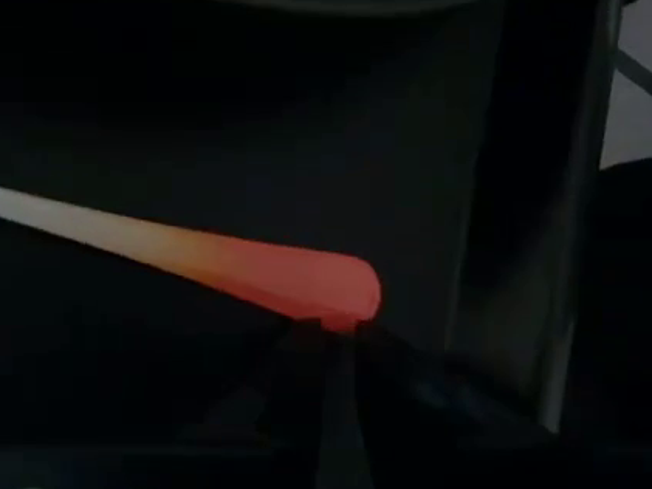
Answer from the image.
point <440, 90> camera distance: 139 millimeters
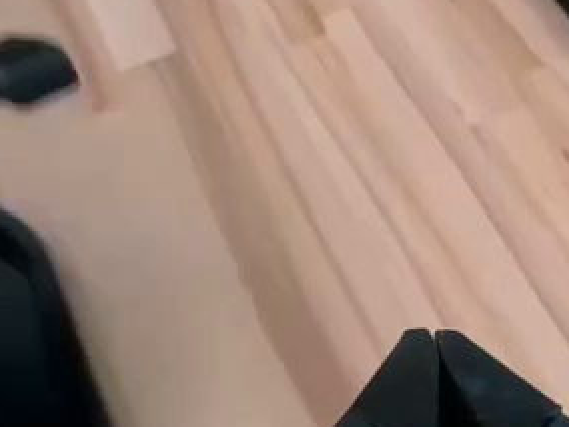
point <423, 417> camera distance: 71 millimeters
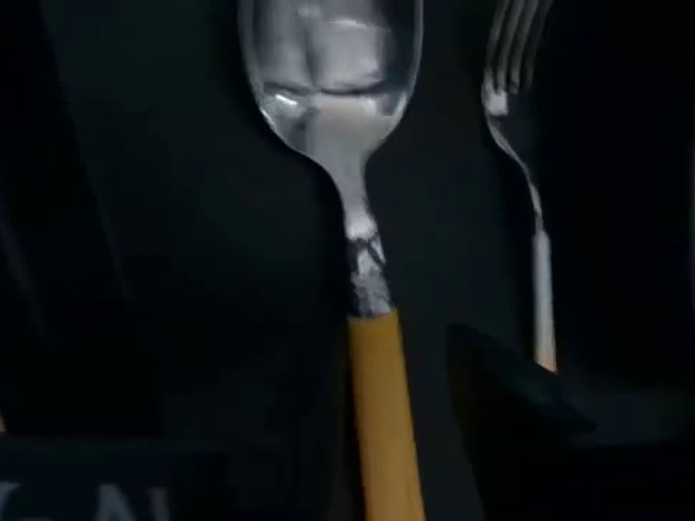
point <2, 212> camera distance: 88 millimeters
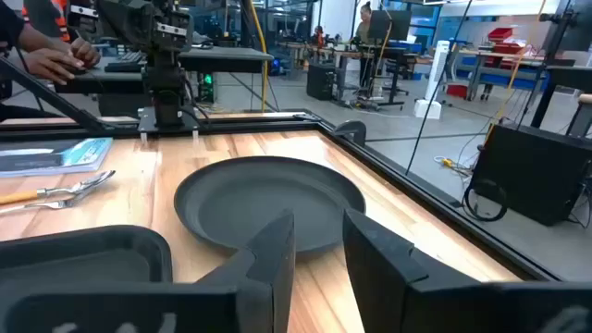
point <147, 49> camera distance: 539 millimeters
